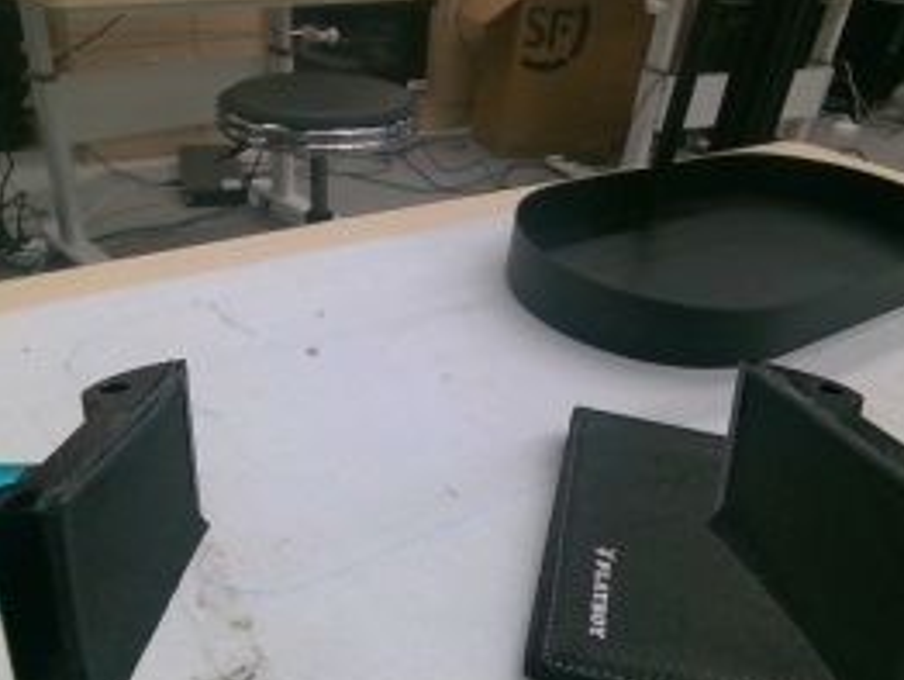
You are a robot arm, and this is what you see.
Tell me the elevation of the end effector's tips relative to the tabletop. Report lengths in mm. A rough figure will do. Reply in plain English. To bring its tips level with the tabletop, the hand must descend 99 mm.
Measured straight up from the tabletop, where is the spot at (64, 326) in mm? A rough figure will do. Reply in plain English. The spot at (64, 326) is 0 mm above the tabletop.
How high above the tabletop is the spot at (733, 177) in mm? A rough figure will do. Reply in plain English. Relative to the tabletop, the height of the spot at (733, 177) is 20 mm.
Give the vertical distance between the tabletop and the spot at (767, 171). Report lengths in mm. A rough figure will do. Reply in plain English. Measured up from the tabletop, the spot at (767, 171) is at 23 mm.
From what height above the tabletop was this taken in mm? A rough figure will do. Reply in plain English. The camera is 168 mm above the tabletop.
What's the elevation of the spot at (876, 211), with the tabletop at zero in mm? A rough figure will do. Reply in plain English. Measured up from the tabletop, the spot at (876, 211) is at 15 mm.
